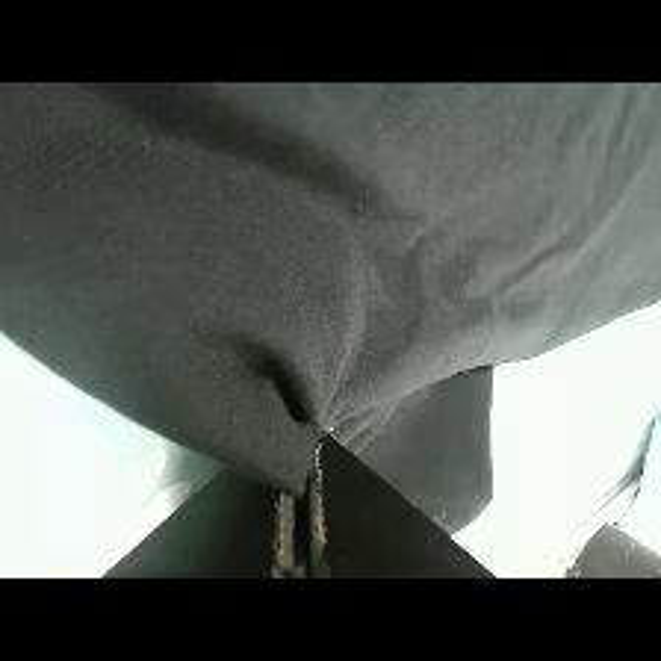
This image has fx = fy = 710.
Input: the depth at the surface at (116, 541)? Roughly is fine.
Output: 22 centimetres
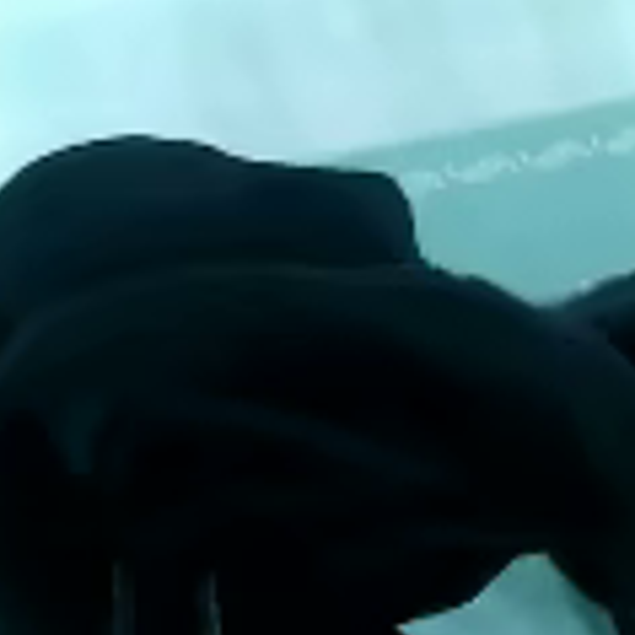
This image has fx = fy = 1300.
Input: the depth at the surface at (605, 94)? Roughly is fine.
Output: 56 centimetres
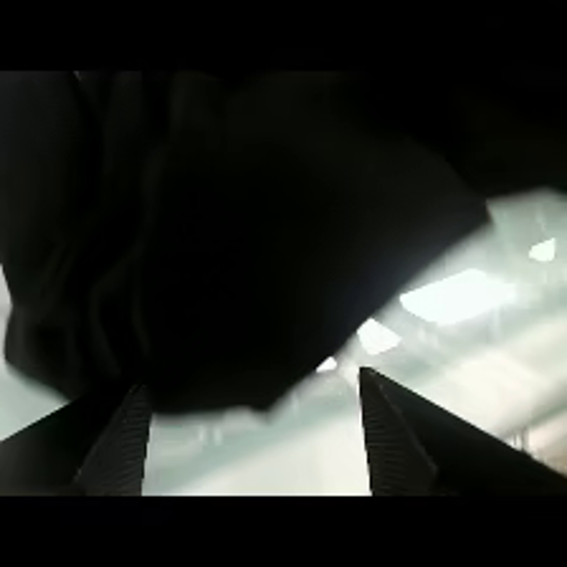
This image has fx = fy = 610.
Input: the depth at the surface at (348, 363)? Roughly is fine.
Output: 27 centimetres
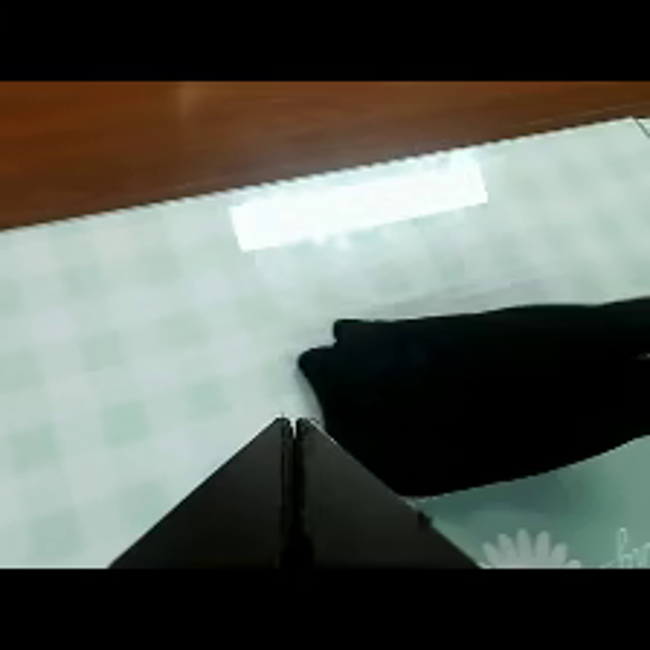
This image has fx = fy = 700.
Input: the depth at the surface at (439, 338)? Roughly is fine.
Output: 68 centimetres
